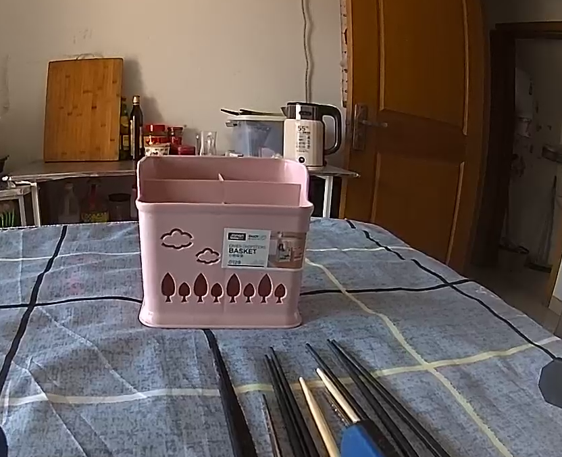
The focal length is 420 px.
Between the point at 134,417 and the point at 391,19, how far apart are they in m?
1.74

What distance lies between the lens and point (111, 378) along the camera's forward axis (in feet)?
0.84

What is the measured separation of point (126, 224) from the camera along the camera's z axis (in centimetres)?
64.5

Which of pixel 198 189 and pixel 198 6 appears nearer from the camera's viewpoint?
pixel 198 189

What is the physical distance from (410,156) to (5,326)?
65.86 inches

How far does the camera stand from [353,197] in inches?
65.13

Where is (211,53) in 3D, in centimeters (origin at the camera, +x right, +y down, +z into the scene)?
(-25.2, -75.9, 166.3)

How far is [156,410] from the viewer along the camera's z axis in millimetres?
229

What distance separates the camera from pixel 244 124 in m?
1.57

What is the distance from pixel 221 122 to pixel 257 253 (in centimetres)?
149.1

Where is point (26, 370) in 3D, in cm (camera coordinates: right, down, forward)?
(-17.8, 9.8, 24.2)

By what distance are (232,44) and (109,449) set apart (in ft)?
5.77

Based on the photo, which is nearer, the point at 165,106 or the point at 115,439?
the point at 115,439

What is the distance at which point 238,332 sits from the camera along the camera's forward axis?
341 millimetres

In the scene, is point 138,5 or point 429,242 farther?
point 429,242

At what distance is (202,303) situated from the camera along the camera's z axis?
349mm

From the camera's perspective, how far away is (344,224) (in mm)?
736
